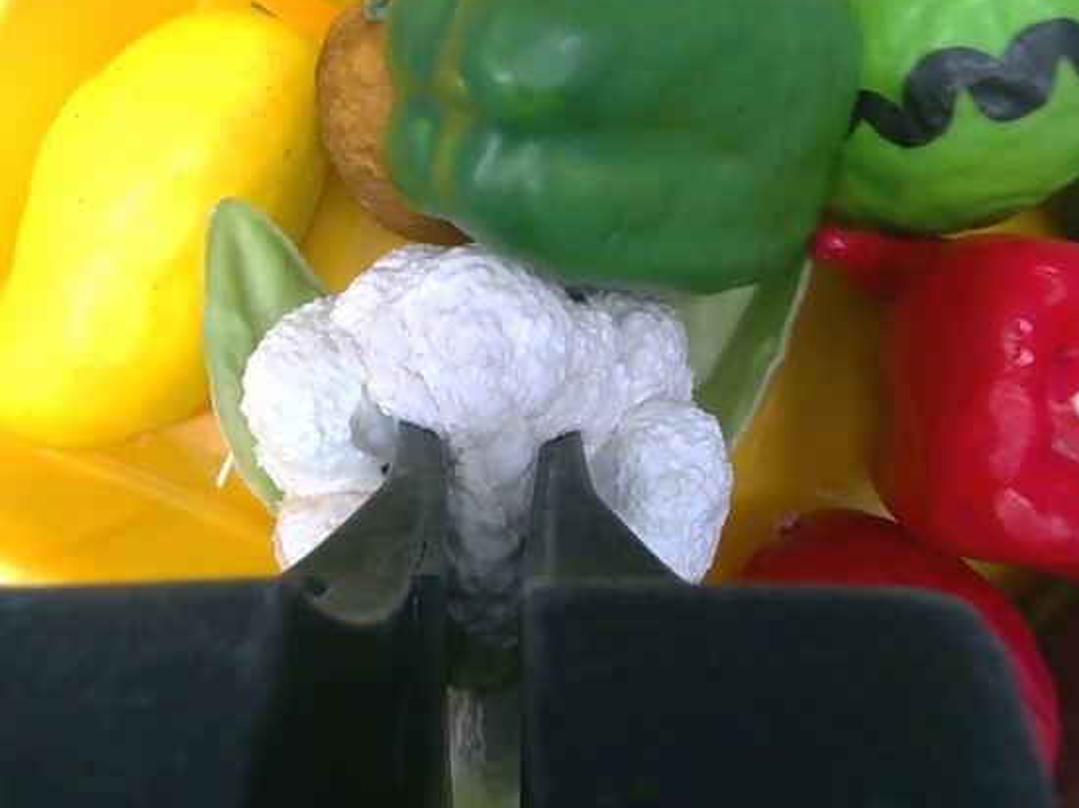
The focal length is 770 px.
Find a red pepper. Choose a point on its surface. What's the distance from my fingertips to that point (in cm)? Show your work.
Where the fingertips would meet: at (507, 443), depth ≈ 14.9 cm
Red pepper: at (1019, 454), depth ≈ 14.0 cm
Ahead = object depth - fingertip depth = 14.0 - 14.9 = -0.9 cm
Right of the fingertips ≈ 9.4 cm
Down from the fingertips ≈ 0.1 cm
Total distance = √(ahead² + right² + down²) = √((-0.9)² + 9.4² + 0.1²) = 9.4 cm
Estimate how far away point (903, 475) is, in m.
0.17
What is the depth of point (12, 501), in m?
0.18
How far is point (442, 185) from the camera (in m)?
0.13
